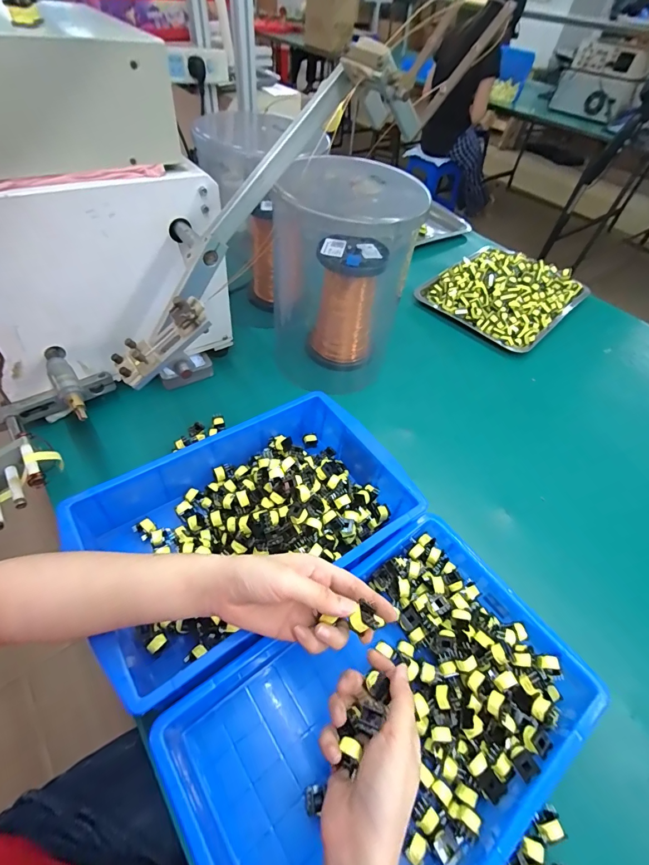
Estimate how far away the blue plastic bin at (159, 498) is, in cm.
46.7
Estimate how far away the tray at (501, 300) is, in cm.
90.0
